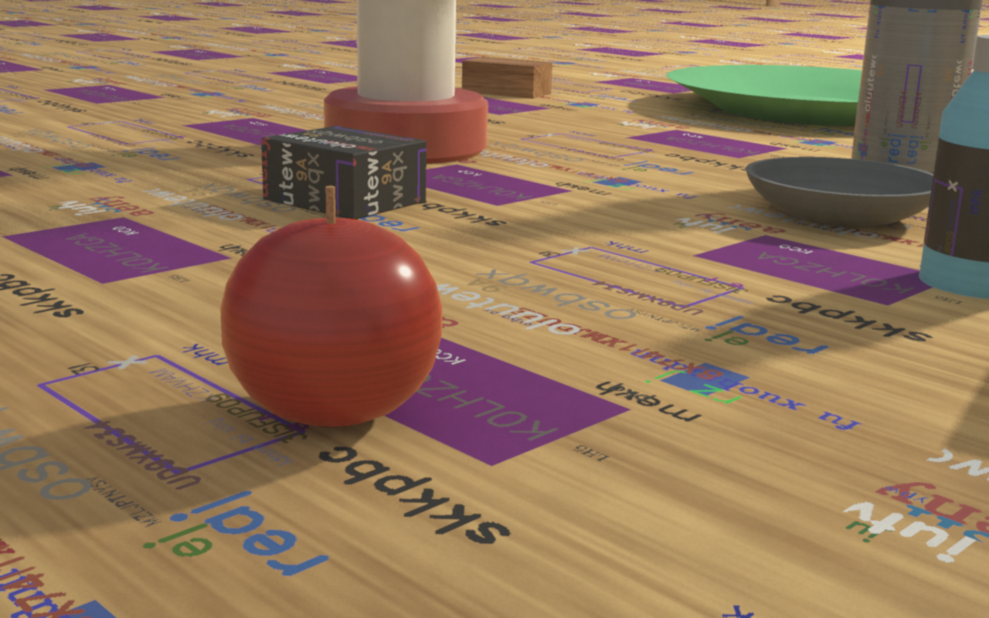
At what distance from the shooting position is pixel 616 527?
28.4 centimetres

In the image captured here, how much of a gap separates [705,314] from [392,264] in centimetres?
16.7

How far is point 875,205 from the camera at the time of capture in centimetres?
55.3

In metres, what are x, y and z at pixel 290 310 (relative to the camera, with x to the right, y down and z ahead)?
(-0.053, 0.000, 0.305)

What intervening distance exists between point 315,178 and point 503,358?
22.1cm

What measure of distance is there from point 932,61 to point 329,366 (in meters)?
0.45

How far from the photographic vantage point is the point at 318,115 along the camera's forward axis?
2.864ft

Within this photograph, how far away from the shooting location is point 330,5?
201.1 centimetres

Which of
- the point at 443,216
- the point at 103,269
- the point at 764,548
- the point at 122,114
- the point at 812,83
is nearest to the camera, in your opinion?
the point at 764,548

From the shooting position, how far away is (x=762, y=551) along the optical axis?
10.81 inches

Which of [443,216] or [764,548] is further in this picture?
[443,216]

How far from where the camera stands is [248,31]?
1.51 metres

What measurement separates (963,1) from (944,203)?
0.649ft

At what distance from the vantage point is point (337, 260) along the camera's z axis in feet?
1.02

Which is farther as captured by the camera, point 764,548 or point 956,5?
point 956,5

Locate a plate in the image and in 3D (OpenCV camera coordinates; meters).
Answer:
[777, 86], at (0.249, -0.195, 1.034)

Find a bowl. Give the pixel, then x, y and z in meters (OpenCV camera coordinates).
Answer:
(841, 181), at (0.188, -0.069, 0.636)

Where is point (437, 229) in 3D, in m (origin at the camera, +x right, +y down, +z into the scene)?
(-0.027, -0.037, 0.556)

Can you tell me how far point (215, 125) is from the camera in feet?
2.69
